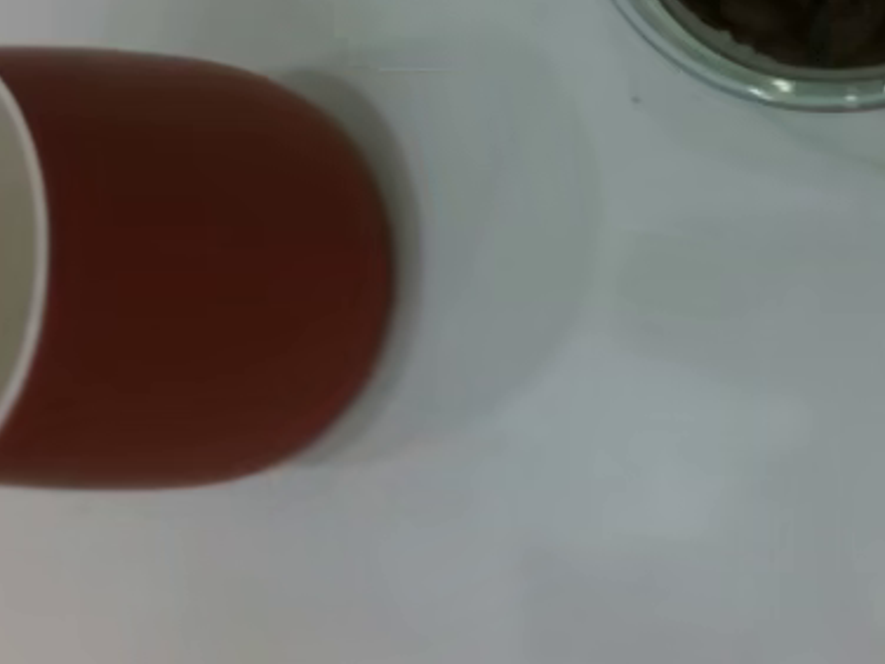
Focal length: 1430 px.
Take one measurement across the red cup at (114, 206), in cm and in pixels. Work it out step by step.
True size ≈ 8.6 cm
Endpoints: (106, 485), (119, 52)
Apparent size = √((119 − 106)² + (485 − 52)²) = 433 px
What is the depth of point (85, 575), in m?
0.38
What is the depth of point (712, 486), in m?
0.27
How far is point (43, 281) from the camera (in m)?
0.25
